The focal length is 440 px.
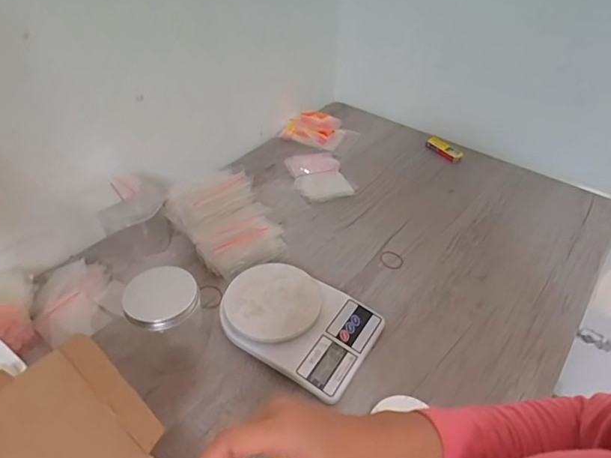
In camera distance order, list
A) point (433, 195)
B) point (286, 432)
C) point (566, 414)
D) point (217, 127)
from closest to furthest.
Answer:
point (286, 432), point (566, 414), point (433, 195), point (217, 127)

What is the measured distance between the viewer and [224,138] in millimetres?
1029

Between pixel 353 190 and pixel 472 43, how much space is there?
36.6cm

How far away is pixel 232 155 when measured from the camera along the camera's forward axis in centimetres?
106.3

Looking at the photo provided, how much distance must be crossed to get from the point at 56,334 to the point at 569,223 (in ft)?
2.94

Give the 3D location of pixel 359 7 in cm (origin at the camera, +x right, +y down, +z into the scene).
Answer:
(6.9, -28.2, 56.5)

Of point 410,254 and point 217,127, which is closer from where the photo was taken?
point 410,254

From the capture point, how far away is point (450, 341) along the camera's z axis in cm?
64.5

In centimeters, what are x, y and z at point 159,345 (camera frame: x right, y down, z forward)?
(-20.2, 16.2, 61.8)

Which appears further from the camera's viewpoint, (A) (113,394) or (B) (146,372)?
(B) (146,372)

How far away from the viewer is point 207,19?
0.79 m

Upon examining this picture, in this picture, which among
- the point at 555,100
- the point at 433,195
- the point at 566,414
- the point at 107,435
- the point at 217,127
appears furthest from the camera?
the point at 217,127

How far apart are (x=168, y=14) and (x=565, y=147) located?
80.8 centimetres

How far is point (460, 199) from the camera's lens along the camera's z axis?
2.949 ft

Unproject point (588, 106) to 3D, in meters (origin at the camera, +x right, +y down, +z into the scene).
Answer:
(0.468, -0.203, 0.733)

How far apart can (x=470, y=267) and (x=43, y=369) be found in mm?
625

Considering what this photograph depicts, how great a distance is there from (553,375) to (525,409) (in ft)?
1.04

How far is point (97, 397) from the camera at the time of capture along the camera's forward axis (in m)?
0.47

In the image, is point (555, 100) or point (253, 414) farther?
point (555, 100)

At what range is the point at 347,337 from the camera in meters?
0.61

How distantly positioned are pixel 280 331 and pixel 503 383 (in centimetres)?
30.8

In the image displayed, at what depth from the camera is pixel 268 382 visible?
1.888ft

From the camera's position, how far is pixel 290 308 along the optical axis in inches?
24.74
